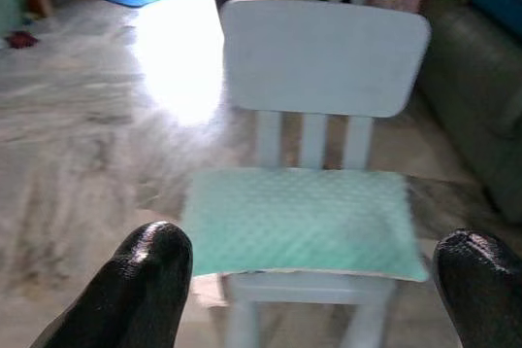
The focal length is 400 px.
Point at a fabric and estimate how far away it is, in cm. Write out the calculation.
Position in the image: (252, 219)
Endpoints: (183, 220), (411, 226)
Apparent size = √((411 − 183)² + (226 − 220)²) = 228 px
Physical size ≈ 40.0 cm
Depth = focal length × physical size / apparent size = 400 × 40.0 / 228 = 70.2 cm
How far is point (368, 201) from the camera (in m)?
0.715
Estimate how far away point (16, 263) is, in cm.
101.6
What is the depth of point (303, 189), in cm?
72.4
